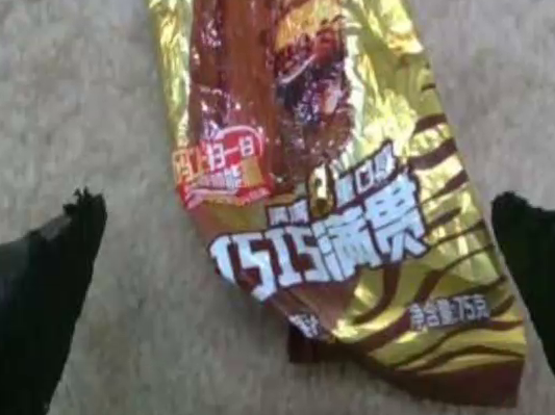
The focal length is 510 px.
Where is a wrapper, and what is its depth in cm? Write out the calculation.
Location: (321, 178)
Edges: (174, 171), (433, 82)
Size in pixels = sqrt((433 - 174)**2 + (171 - 82)**2) = 274 px
Real size ~ 7.3 cm
Distance from the camera = focal length * real size / size in pixels = 510 * 7.3 / 274 = 13.6 cm
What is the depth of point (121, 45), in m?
0.160
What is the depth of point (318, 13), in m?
0.143
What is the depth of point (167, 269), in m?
0.143
